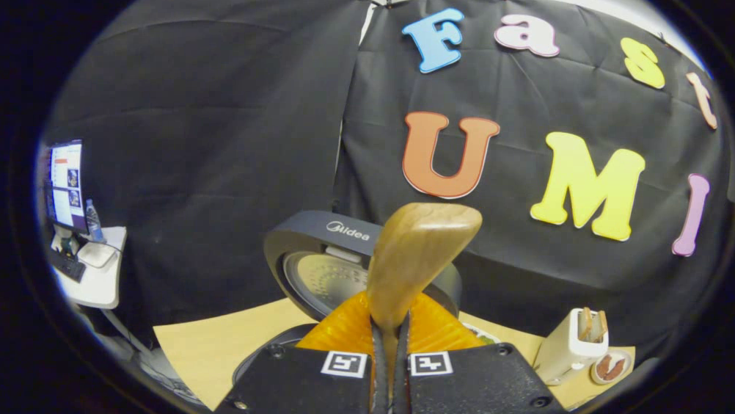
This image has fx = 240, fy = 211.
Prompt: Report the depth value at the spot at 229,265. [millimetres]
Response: 892 mm

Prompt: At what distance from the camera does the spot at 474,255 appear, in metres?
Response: 0.684 m

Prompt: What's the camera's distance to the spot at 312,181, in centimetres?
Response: 87.0 cm

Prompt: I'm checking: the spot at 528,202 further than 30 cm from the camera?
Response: Yes

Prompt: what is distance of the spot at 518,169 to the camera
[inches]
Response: 23.6 in

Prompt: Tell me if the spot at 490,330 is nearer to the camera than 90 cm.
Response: Yes

